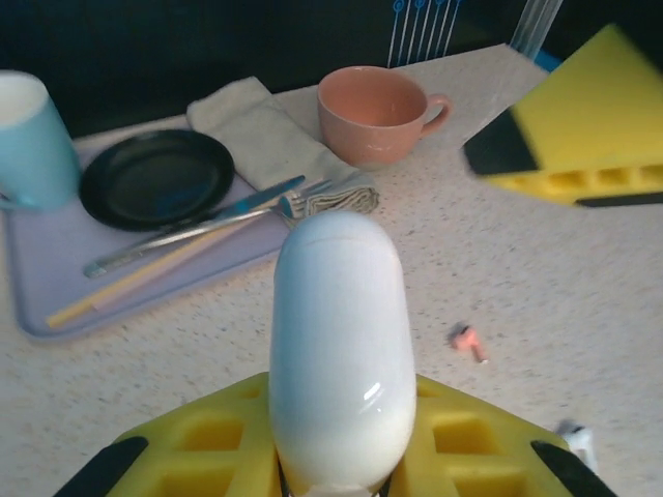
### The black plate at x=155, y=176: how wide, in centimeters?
14.9 centimeters

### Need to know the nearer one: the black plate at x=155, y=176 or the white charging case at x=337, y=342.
The white charging case

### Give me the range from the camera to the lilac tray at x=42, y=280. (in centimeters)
34.3 centimeters

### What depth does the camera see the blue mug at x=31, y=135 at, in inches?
12.9 inches

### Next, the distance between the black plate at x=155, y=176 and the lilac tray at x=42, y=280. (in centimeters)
14.1 centimeters

